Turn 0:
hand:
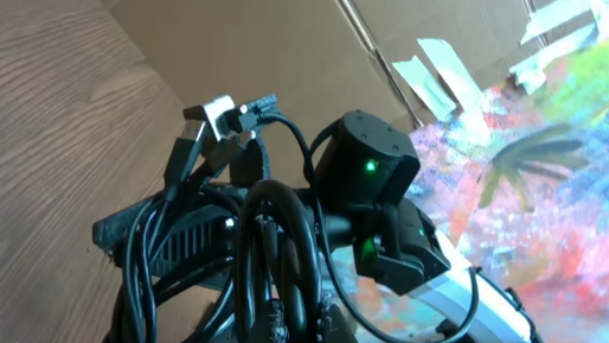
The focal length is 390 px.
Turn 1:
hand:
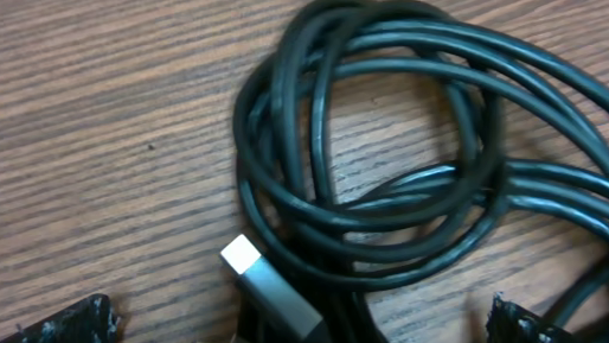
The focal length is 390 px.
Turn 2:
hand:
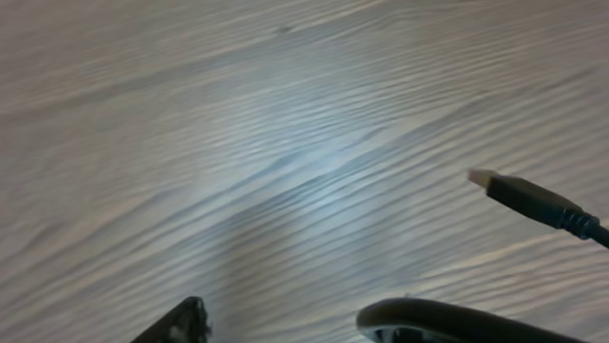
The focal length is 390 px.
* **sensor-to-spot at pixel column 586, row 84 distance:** 32.2 centimetres
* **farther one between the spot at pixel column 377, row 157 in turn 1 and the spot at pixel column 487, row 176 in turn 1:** The spot at pixel column 377, row 157 in turn 1
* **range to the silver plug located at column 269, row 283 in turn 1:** 9.0 centimetres
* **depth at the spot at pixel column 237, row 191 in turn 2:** 29.6 centimetres
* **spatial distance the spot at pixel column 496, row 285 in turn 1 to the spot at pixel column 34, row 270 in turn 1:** 13.1 centimetres
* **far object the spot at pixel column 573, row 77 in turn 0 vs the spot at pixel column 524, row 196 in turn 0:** The spot at pixel column 524, row 196 in turn 0
